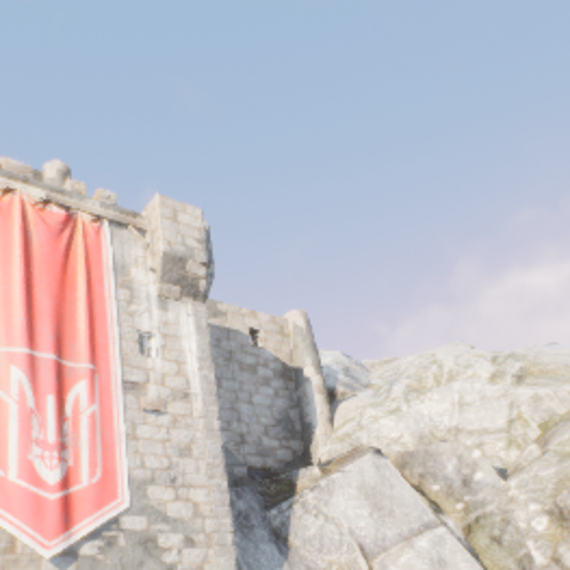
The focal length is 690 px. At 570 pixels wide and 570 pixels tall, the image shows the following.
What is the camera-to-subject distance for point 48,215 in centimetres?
1754

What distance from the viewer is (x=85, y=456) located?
48.3ft

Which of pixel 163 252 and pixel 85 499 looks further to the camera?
pixel 163 252

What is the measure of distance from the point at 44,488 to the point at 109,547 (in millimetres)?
1913

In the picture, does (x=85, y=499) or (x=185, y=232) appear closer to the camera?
(x=85, y=499)

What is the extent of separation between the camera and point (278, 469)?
72.2 feet

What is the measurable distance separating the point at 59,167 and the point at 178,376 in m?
11.3

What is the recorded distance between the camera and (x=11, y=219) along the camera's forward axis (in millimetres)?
16756

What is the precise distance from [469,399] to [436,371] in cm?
248

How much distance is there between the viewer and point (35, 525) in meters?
13.1

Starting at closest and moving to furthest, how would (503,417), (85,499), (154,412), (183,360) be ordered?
(85,499) → (154,412) → (183,360) → (503,417)

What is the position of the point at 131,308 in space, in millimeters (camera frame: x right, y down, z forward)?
(-3975, 714, 17865)

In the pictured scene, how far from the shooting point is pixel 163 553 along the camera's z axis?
14714mm

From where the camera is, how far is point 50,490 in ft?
44.9

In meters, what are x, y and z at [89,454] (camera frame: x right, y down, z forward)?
(-4.35, 3.78, 14.79)

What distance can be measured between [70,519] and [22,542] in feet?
3.56

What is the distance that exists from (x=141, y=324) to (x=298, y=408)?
26.8ft

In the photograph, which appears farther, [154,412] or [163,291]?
[163,291]

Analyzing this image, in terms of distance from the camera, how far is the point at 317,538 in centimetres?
1905

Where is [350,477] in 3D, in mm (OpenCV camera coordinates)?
(1996, 6012, 20773)

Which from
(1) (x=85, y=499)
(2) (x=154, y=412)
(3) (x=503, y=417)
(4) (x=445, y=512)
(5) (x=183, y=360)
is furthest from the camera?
(3) (x=503, y=417)

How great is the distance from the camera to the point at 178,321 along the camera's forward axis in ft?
61.2

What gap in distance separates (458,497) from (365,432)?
3795mm
